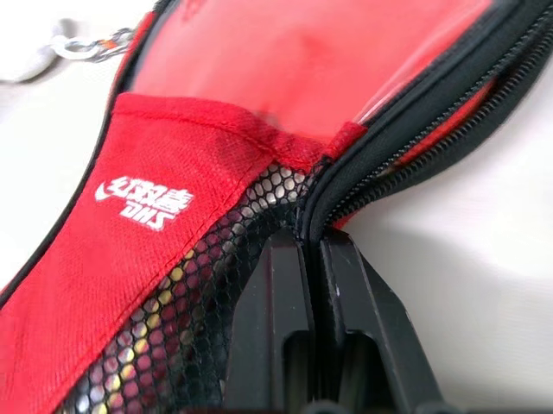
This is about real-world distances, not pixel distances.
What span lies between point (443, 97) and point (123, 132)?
4.55 inches

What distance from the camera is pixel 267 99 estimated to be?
118mm

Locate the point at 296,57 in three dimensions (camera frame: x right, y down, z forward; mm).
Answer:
(8, -52, 119)

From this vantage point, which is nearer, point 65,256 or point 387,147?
point 387,147

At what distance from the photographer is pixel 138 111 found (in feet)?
0.439

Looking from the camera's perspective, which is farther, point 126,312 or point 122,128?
point 122,128

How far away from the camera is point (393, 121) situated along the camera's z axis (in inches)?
3.11

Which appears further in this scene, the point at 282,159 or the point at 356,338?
the point at 282,159

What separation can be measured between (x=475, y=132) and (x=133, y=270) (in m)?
0.101

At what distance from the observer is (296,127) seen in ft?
0.363

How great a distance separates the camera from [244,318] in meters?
0.062

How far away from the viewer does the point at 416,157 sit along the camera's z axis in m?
0.085

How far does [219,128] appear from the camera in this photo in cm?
11.1

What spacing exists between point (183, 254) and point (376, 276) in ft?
0.170

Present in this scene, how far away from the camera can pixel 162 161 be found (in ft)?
0.371

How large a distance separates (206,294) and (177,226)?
0.074ft

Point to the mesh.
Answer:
(189, 294)

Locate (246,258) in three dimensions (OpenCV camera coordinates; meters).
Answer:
(-0.007, 0.015, 0.093)
